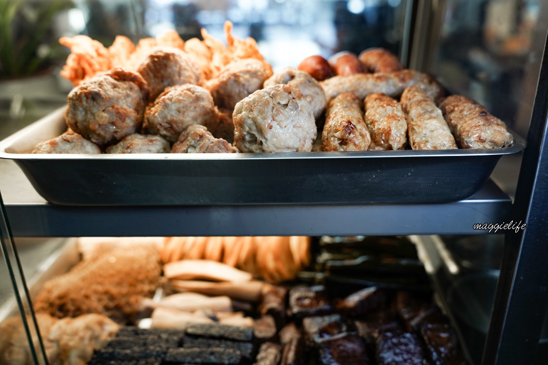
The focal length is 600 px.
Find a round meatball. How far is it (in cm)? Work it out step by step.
Location: (274, 121)
Edges: (234, 124), (313, 119)
Span in pixels = √((313 - 234)² + (124 - 119)²) = 79 px
Actual span ≈ 5.5 cm
Depth = focal length × actual span / span in pixels = 600 × 5.5 / 79 = 41.8 cm
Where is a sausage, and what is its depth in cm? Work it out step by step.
Location: (381, 84)
Edges: (321, 86), (438, 82)
Span in pixels = √((438 - 321)² + (86 - 82)²) = 117 px
Actual span ≈ 9.8 cm
Depth = focal length × actual span / span in pixels = 600 × 9.8 / 117 = 50.3 cm
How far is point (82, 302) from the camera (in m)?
0.585
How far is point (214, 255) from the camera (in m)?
0.673
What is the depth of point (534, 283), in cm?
44.6
